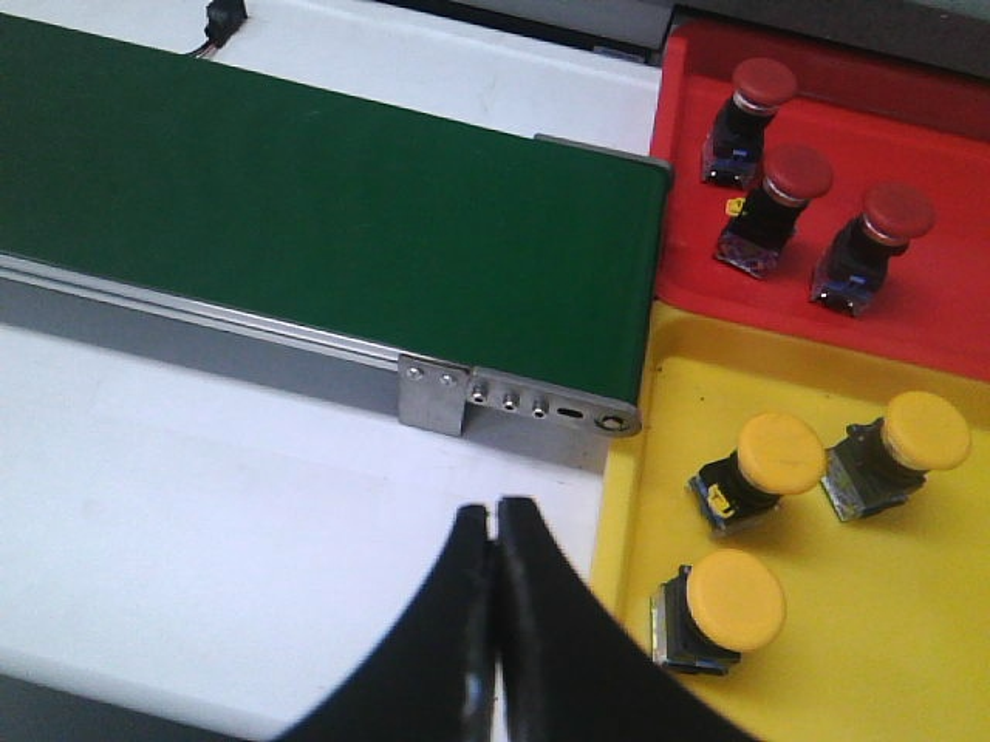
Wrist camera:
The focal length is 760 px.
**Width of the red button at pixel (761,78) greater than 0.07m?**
no

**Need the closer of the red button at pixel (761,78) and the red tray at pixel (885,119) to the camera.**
The red button is closest.

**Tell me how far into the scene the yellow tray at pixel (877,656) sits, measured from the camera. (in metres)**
Its depth is about 0.359m.

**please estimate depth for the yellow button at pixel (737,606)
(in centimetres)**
It's about 29.0cm away.

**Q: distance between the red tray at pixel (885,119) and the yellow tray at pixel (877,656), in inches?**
About 15.1in apart.

